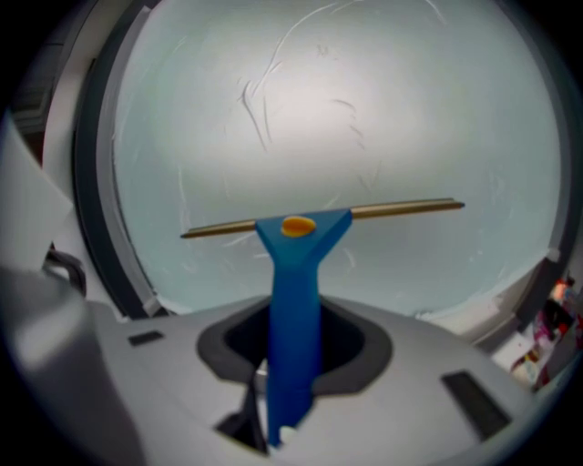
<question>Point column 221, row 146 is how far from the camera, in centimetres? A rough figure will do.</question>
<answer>13</answer>
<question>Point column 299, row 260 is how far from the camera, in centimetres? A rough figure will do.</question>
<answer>9</answer>
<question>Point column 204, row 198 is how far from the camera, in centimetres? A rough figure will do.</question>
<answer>16</answer>
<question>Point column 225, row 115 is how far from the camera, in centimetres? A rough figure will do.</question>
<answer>12</answer>
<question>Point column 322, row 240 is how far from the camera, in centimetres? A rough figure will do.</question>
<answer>10</answer>
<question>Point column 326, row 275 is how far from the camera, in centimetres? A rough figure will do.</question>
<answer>16</answer>
